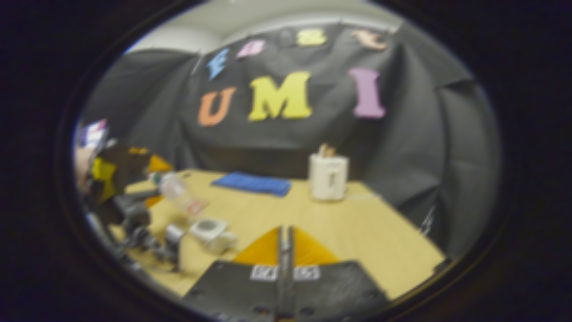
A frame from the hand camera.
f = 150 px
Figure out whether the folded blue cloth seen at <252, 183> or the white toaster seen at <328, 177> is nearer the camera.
The white toaster
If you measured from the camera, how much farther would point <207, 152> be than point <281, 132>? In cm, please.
14.7 cm
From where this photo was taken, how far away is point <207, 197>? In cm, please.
46.1 cm
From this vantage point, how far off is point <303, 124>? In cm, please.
67.8 cm
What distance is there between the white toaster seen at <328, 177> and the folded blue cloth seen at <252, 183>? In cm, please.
33.2 cm
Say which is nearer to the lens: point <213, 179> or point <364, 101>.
Point <364, 101>
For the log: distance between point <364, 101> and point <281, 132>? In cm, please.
45.9 cm
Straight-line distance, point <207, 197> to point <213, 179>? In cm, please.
26.3 cm
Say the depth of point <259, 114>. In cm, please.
75.1 cm
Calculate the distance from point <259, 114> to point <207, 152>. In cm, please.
47.3 cm
